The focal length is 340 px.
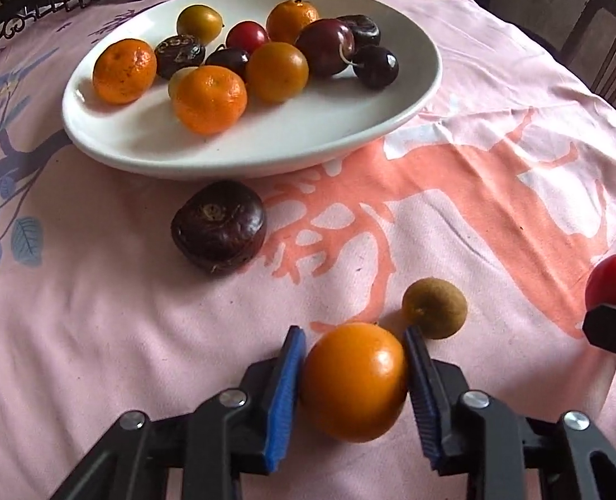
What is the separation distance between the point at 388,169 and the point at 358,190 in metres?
0.023

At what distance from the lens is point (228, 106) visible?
0.159m

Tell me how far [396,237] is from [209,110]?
0.111 m

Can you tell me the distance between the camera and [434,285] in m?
0.121

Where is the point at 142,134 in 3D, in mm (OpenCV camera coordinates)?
(-99, -66, 177)

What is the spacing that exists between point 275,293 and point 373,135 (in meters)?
0.080

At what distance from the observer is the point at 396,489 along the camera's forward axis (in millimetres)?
100

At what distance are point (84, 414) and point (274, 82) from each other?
18.7 cm

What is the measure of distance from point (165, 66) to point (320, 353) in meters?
0.208

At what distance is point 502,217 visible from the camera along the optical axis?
0.161 m

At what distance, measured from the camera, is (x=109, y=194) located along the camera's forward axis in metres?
0.164

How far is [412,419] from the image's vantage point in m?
0.114

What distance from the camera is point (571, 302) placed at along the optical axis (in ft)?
0.444

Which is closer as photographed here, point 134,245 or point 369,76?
point 134,245

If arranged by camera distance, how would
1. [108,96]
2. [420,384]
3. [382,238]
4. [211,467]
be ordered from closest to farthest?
[211,467], [420,384], [382,238], [108,96]

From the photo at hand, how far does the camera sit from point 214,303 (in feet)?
0.451

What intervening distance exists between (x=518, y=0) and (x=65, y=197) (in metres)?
1.692

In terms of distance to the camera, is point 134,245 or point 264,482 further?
point 134,245

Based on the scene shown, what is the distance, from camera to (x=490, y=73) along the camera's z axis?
231mm

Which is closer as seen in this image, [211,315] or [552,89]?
[211,315]

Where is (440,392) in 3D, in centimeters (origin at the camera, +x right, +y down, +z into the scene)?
(3.3, 3.7, 7.9)

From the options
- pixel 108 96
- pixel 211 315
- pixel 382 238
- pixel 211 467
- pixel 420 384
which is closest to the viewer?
pixel 211 467

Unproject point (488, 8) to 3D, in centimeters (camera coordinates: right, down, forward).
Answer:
(77.9, -111.6, 111.5)
